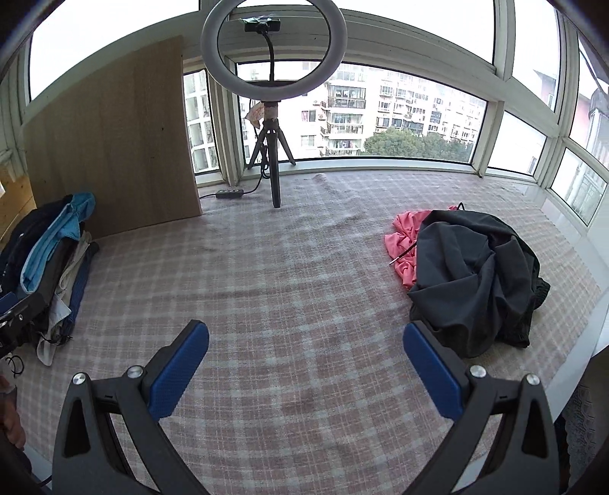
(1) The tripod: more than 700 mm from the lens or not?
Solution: no
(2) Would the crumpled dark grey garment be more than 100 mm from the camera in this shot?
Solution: yes
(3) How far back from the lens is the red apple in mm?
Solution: no red apple in view
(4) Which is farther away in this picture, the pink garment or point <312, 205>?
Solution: point <312, 205>
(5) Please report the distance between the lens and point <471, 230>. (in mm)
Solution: about 322 mm
